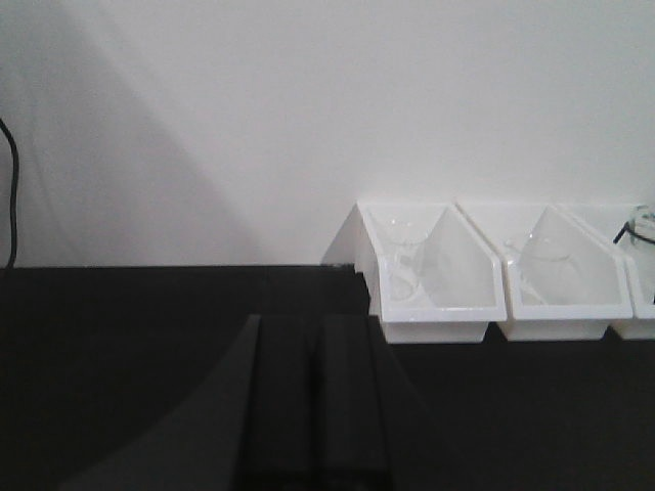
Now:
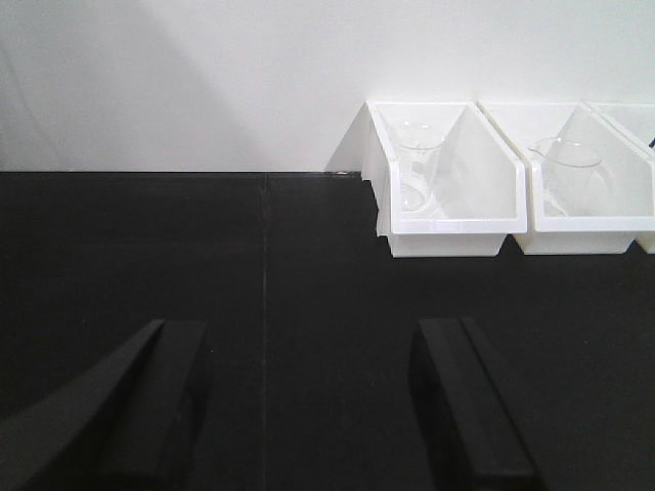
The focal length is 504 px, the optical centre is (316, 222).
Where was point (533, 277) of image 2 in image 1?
[517, 363]
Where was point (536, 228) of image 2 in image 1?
[515, 316]
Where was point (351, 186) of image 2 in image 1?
[345, 278]
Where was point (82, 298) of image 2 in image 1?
[94, 385]
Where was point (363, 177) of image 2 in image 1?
[356, 269]
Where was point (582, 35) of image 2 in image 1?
[544, 145]
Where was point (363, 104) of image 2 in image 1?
[354, 205]
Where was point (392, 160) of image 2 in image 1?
[380, 254]
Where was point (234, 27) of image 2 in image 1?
[241, 140]
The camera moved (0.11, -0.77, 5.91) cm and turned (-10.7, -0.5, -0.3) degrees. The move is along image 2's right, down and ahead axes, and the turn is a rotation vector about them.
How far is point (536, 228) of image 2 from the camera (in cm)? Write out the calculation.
In image 1: (515, 316)
Lens distortion: small
Without the rotation = (515, 316) rotated by (10.7, 0.5, 0.3) degrees = (516, 222)
Parallax in x = 516 − 536 = -20 px
Pixels from centre = 516 − 316 = 200 px
Depth = (focal length × move right − pixels from centre × move ahead) / parallax = (504 × 0.11 − 200 × 5.91) / (-20) = (55.44 − 1182) / (-20) = -1126.56 / (-20) = 56.3 cm
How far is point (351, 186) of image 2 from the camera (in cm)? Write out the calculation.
In image 1: (345, 278)
Lens distortion: small
Without the rotation = (345, 278) rotated by (10.7, 0.5, 0.3) degrees = (349, 184)
Parallax in x = 349 − 351 = -2 px, too small to triangulate
Depth ≈ 71.8 cm
